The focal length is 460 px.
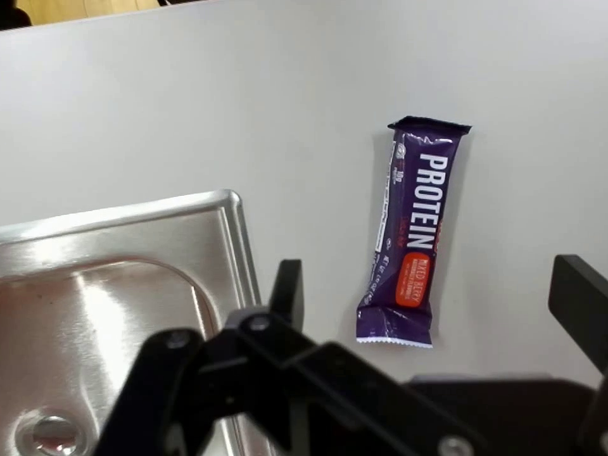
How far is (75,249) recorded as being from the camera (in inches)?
11.76

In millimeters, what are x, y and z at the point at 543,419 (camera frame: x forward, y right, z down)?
(82, 44, 35)

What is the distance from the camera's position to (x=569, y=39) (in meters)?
0.27

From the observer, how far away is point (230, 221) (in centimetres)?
29.3

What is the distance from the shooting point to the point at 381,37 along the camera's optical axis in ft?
0.89

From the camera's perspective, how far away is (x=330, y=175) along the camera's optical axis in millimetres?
290

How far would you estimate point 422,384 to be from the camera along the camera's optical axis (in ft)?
0.31

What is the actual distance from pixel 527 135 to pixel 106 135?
0.26m

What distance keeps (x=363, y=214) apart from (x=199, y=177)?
104 millimetres

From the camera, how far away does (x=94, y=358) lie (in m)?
0.32

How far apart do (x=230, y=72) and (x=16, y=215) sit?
0.16 metres

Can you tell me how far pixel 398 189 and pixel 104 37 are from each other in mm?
190

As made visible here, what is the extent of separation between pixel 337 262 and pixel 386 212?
46 mm

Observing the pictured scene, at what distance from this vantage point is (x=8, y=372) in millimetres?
318

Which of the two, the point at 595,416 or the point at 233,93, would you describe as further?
the point at 233,93

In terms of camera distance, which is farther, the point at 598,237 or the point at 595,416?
the point at 598,237

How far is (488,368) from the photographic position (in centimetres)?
31.8

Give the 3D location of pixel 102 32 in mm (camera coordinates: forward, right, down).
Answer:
(275, -114, -112)

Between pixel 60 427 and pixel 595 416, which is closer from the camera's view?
pixel 595 416

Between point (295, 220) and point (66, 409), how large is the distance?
0.659 ft

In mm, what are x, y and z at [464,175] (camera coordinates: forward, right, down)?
(288, 102, -34)
